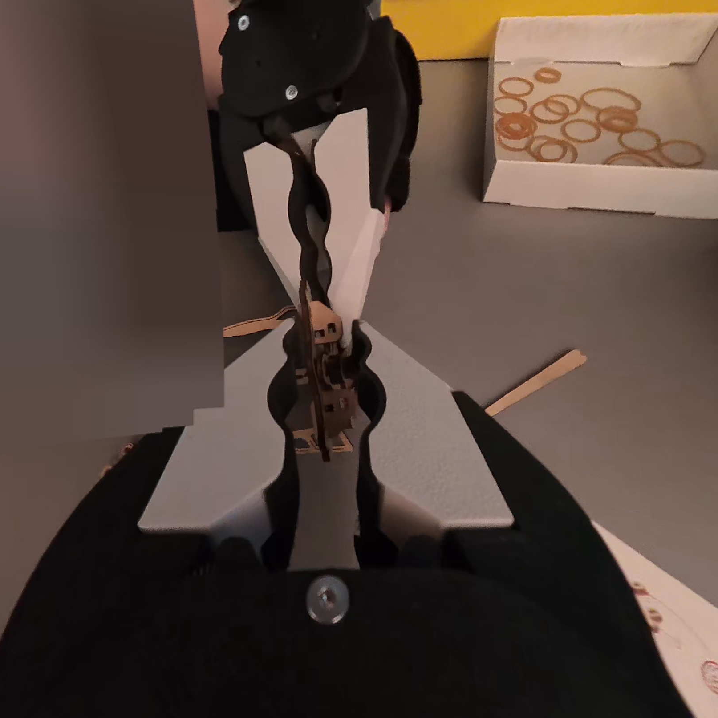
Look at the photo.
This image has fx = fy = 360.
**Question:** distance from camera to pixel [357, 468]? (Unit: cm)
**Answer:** 19 centimeters.

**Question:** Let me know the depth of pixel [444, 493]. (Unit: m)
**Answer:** Somewhere near 0.07 meters.

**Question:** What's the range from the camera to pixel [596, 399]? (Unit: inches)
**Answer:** Estimated at 8 inches.

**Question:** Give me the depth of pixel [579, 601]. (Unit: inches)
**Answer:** Maybe 2 inches.

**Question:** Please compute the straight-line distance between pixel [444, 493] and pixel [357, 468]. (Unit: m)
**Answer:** 0.12 meters or so.

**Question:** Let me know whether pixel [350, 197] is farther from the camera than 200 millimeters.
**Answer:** No.

